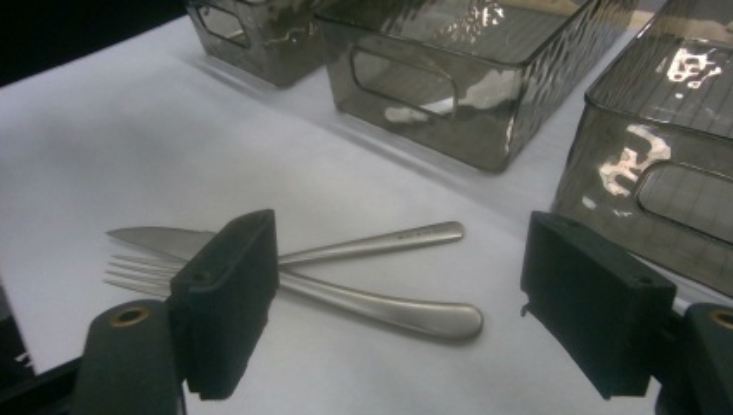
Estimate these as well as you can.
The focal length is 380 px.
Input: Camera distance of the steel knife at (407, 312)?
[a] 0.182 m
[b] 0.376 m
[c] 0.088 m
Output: [a]
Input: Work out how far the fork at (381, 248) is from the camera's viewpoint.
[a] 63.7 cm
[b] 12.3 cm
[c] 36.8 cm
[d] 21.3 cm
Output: [d]
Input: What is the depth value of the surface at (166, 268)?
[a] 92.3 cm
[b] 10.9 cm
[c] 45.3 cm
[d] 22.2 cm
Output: [d]
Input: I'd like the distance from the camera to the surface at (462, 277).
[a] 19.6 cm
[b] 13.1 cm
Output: [a]
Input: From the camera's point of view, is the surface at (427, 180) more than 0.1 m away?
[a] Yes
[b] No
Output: [a]
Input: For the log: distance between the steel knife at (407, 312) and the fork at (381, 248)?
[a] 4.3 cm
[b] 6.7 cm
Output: [a]
